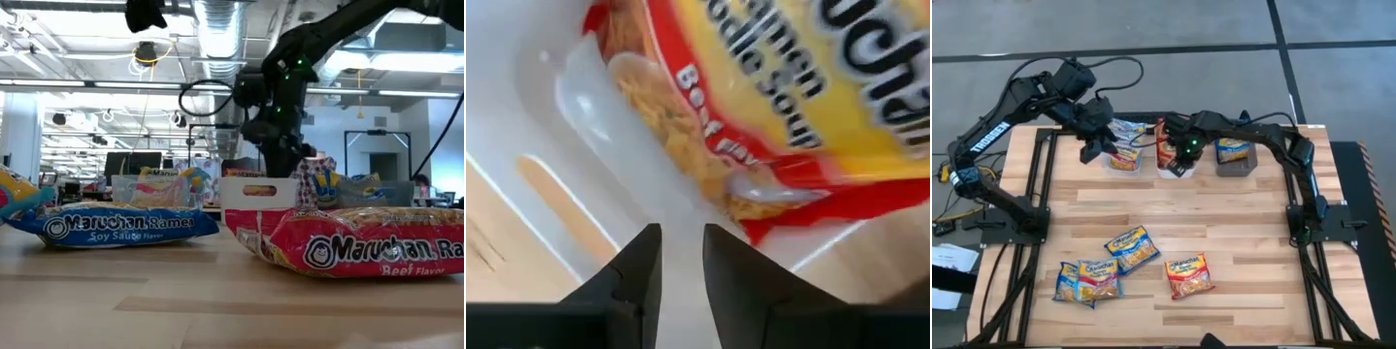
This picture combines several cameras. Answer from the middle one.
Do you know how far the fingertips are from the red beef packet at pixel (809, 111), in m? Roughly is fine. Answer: Roughly 0.05 metres
